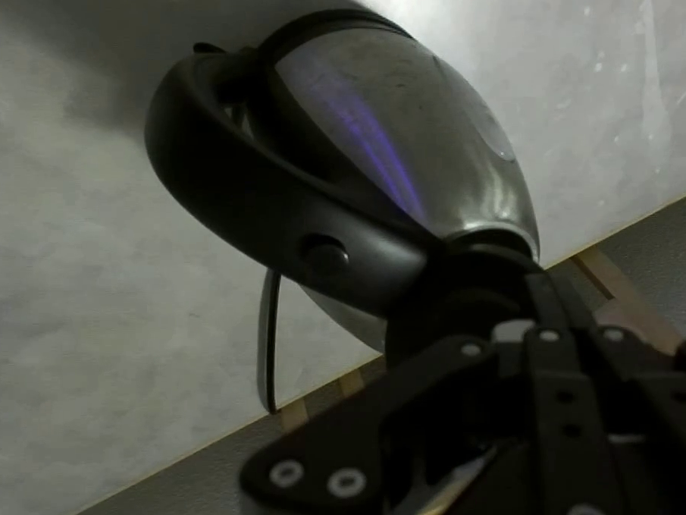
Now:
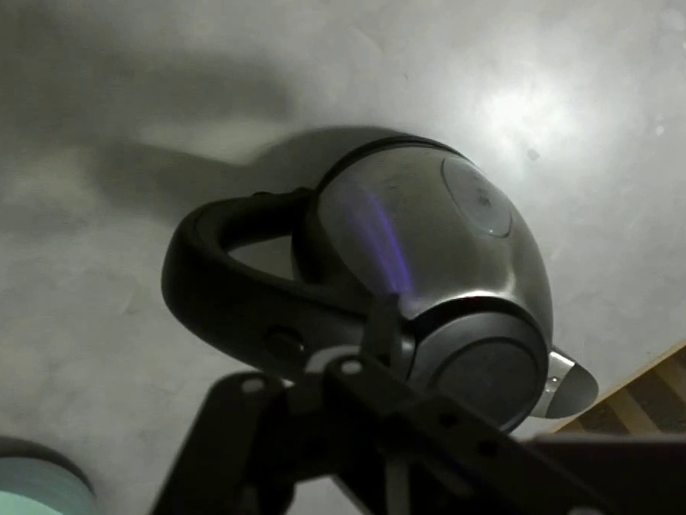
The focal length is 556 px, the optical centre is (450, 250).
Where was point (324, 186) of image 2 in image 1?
[282, 53]
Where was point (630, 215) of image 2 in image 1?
[551, 141]
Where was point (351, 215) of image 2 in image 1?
[345, 105]
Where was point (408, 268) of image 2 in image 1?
[431, 183]
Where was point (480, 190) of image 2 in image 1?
[479, 105]
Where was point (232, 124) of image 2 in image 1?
out of view
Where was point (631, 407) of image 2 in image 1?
hidden
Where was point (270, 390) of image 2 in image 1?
on the gripper
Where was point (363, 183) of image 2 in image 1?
[353, 68]
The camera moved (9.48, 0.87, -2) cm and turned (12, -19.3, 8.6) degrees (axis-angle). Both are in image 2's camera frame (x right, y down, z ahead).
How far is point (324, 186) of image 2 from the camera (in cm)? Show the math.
Same point in image 1: (282, 53)
Lens distortion: small
Corrected for the turn = (282, 53) rotated by (-12, 19.3, -8.6) degrees = (461, 194)
Shift in x = 461 - 324 = 137 px
Pixels from centre = 461 - 450 = 11 px
Depth = (focal length * move right - pixels from centre * move ahead) / shift = (556 * 9.48 - 11 * (-2)) / 137 = (5270.88 - (-22)) / 137 = 5292.88 / 137 = 38.6 cm
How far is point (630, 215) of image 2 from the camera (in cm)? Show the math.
Same point in image 1: (551, 141)
Lens distortion: small
Corrected for the turn = (551, 141) rotated by (-12, 19.3, -8.6) degrees = (749, 223)
Shift in x = 749 - 630 = 119 px
Pixels from centre = 749 - 450 = 299 px
Depth = (focal length * move right - pixels from centre * move ahead) / shift = (556 * 9.48 - 299 * (-2)) / 119 = (5270.88 - (-598)) / 119 = 5868.88 / 119 = 49.3 cm
